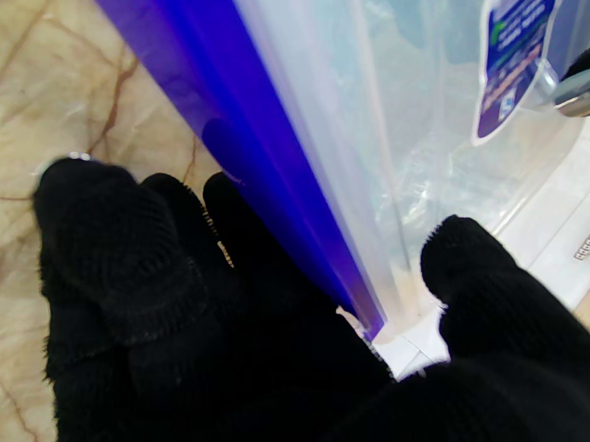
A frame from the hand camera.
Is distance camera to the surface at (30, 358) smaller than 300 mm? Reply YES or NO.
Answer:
YES
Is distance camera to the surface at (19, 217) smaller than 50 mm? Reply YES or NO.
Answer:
NO
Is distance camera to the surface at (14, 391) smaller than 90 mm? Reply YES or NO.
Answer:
NO
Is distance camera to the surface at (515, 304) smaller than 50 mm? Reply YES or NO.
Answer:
NO
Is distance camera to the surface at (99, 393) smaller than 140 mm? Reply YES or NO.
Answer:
YES
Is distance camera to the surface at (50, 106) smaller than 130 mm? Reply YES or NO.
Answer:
YES
